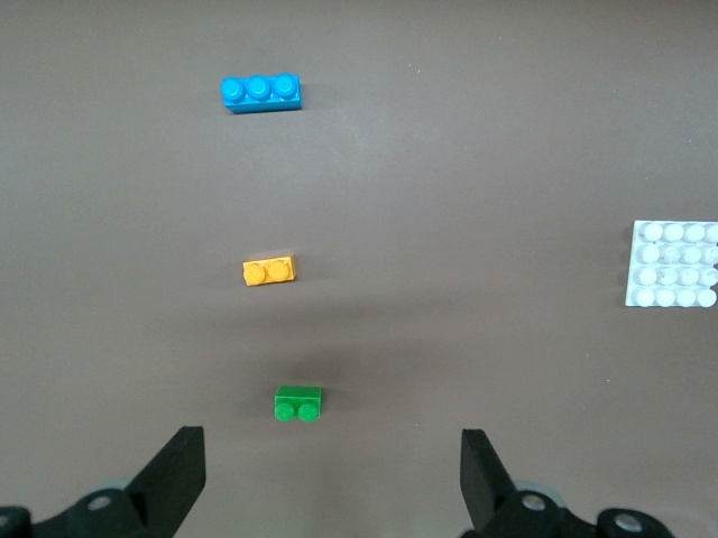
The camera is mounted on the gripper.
Input: how much left or right till im lined up with the yellow block
Report lengths in cm. Write numbers in words.
Output: left ten centimetres
Input: Along the line the hand is pointing, how far ahead of the fingertips does the yellow block lie? Report lengths in cm. Write numbers in words.
Output: forty centimetres
